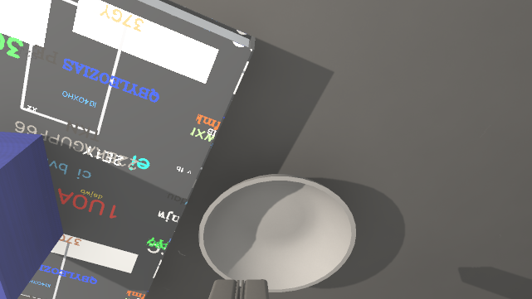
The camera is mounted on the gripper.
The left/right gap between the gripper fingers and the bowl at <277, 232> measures 1.9 cm to the right.
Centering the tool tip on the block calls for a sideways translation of 10.7 cm to the left.
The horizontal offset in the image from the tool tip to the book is 7.4 cm to the left.
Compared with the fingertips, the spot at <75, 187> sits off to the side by 9.6 cm to the left.
